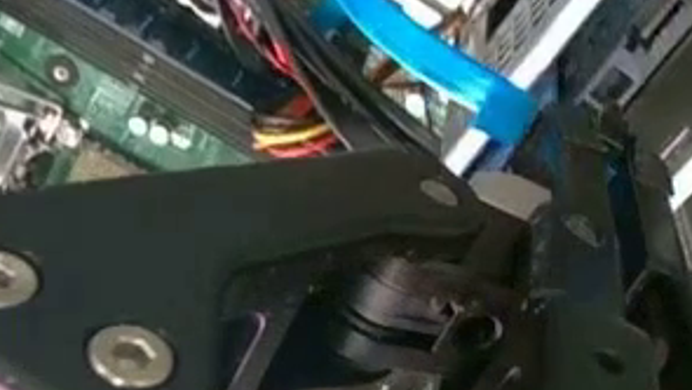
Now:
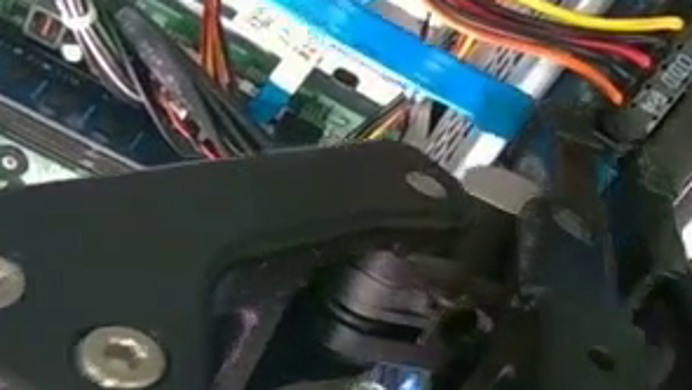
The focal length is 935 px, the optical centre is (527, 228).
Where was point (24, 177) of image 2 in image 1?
[74, 90]
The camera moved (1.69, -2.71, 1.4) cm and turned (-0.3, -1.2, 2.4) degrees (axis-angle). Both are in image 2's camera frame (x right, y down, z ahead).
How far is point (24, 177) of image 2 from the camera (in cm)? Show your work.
Match in image 1: (74, 90)
Lens distortion: small
Corrected for the turn = (74, 90) rotated by (0.3, 1.2, -2.4) degrees = (92, 105)
Parallax in y = 105 - 177 = -72 px
Pixels from centre = 105 - 228 = -123 px
Depth = (focal length * move down - pixels from centre * move ahead) / parallax = (935 * (-2.71) - (-123) * 1.4) / (-72) = (-2533.85 - (-172.2)) / (-72) = -2361.65 / (-72) = 32.8 cm
